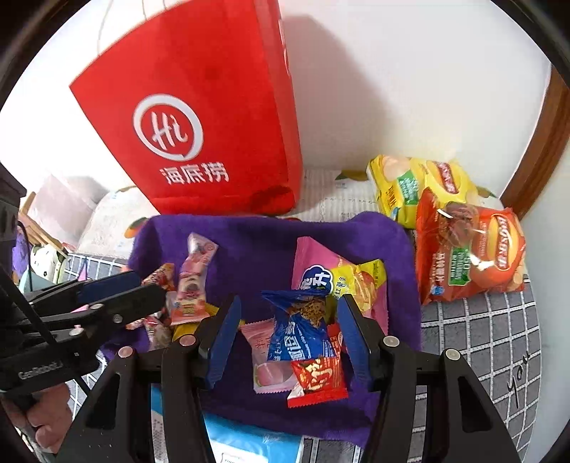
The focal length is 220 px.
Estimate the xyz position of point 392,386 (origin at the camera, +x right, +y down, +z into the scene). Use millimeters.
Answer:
(32, 44, 51)

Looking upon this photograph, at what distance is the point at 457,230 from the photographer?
0.173 meters

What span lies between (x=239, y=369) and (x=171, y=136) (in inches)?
9.50

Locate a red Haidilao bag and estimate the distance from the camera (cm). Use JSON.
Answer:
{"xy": [213, 135], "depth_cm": 17.9}

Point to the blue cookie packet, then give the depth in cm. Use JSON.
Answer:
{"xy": [299, 331], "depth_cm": 15.4}

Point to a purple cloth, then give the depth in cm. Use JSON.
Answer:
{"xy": [256, 242], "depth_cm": 25.0}

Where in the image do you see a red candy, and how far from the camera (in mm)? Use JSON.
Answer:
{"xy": [317, 378], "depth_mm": 154}

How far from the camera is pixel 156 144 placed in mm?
186

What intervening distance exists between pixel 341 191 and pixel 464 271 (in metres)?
0.199

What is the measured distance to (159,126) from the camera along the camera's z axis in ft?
0.542

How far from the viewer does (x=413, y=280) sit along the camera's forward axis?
0.182 metres

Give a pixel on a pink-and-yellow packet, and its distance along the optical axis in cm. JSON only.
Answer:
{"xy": [342, 278], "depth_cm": 17.4}

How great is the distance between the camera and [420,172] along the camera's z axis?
22.9 cm

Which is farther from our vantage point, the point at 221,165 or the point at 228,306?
the point at 221,165

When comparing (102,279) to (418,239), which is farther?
(418,239)

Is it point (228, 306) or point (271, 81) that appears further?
point (271, 81)

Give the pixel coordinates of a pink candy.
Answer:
[263, 356]

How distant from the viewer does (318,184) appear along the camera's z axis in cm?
31.8

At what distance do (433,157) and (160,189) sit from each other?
426 mm

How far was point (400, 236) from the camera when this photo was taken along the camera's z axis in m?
0.205

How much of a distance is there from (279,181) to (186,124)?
0.115 metres

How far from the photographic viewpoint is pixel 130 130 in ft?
0.544

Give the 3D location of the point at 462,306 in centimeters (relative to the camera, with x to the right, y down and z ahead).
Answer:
(20.2, 7.4, 18.8)
